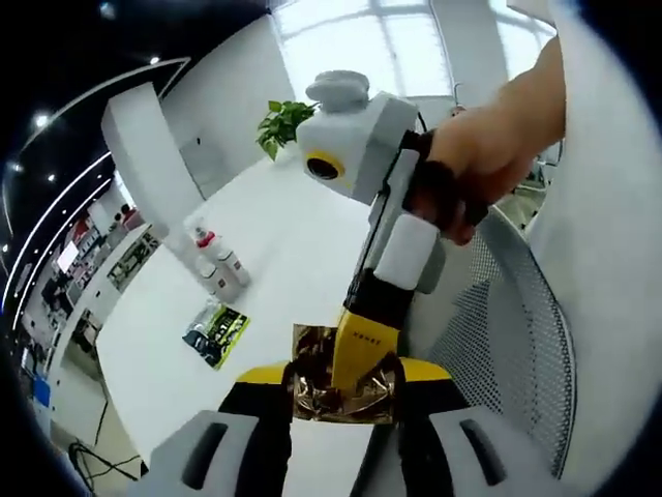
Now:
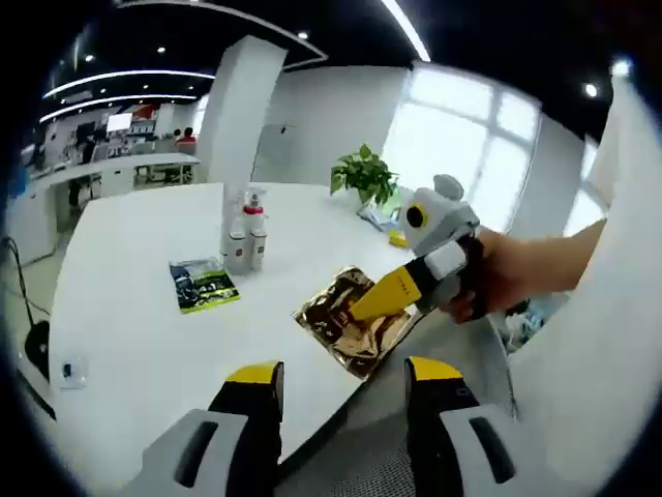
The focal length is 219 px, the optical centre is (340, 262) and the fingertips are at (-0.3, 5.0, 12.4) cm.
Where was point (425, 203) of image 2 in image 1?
[321, 145]
